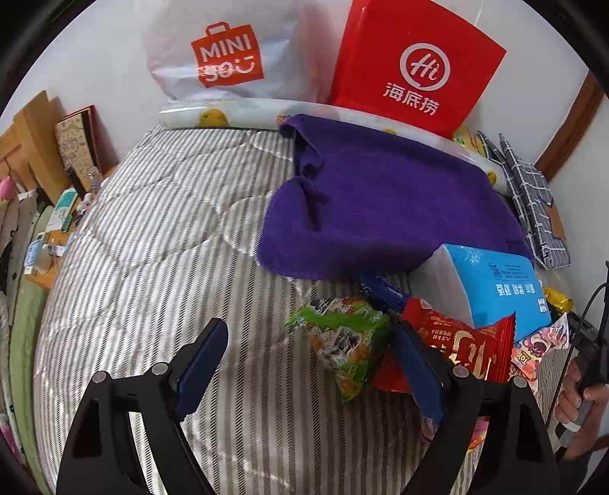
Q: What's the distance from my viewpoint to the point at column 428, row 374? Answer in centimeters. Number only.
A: 7.1
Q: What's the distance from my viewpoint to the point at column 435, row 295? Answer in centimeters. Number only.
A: 16.0
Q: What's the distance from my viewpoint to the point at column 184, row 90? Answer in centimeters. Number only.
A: 23.3
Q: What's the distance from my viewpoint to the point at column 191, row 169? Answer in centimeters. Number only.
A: 22.6
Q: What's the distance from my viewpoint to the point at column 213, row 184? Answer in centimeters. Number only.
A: 21.9
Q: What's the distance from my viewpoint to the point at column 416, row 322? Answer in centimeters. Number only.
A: 10.7
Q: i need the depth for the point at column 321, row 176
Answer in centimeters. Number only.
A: 24.5
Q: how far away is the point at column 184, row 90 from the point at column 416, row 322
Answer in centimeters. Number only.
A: 37.8
